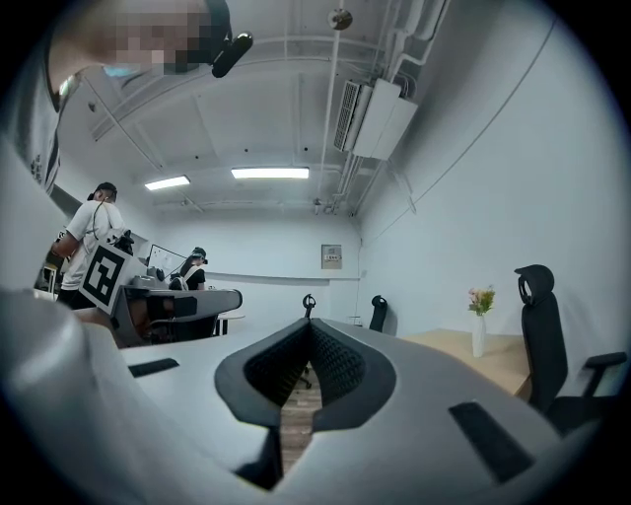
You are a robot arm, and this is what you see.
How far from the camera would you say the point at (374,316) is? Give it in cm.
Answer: About 212.4 cm.
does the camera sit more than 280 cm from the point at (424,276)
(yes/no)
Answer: No.
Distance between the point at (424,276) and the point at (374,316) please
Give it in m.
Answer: About 1.096 m.
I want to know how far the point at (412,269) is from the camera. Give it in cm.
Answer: About 160.0 cm.
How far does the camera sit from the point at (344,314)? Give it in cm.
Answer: About 294.7 cm.
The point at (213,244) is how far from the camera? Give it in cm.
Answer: About 325.3 cm.
